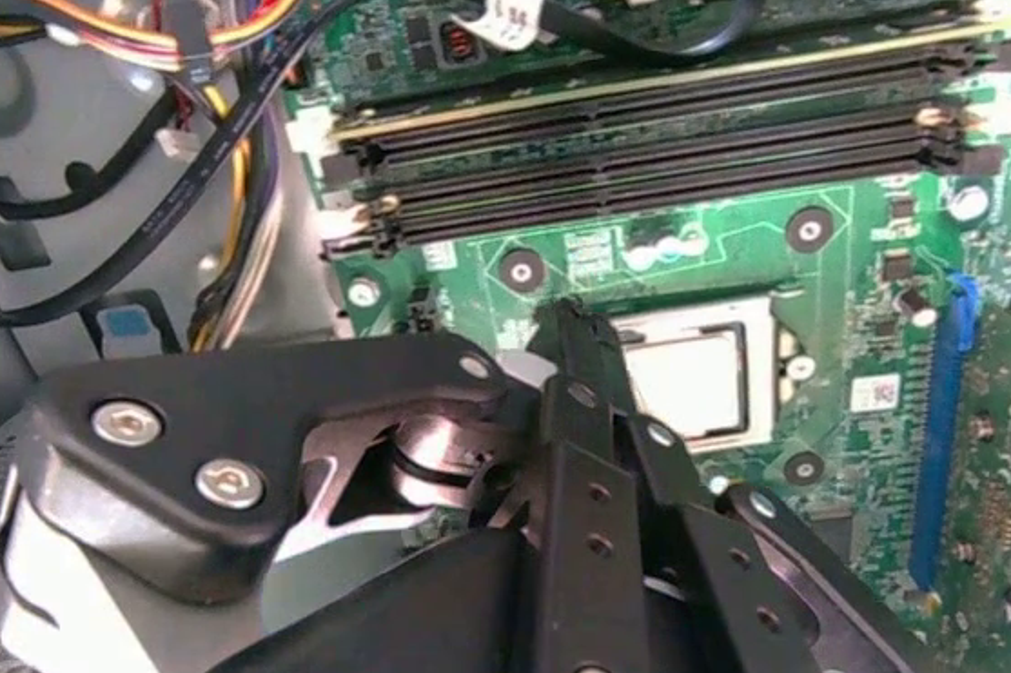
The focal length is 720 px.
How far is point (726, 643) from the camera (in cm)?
7.9
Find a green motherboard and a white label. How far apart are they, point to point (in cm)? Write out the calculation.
Green motherboard: at (893, 140), depth ≈ 16.9 cm
White label: at (877, 390), depth ≈ 20.8 cm
Difference in the image plane ≈ 6.1 cm
Depth difference = 20.8 - 16.9 = 3.9 cm
Distance = √(difference in the image plane² + depth difference²) = √(6.1² + 3.9²) = 7.2 cm
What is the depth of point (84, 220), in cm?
20.3
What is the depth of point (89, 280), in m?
0.174
